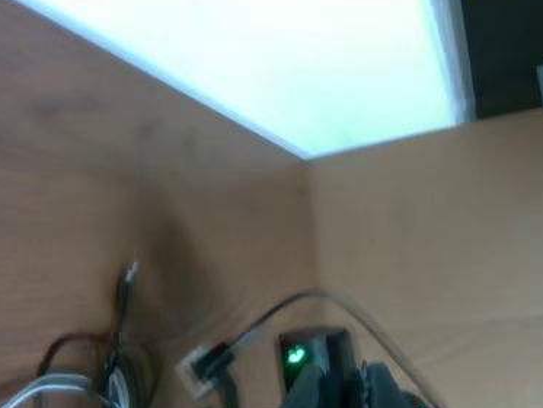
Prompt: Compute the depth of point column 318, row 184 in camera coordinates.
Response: 111.0 cm or so.

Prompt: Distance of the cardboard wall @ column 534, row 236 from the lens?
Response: The depth is 88.2 cm.

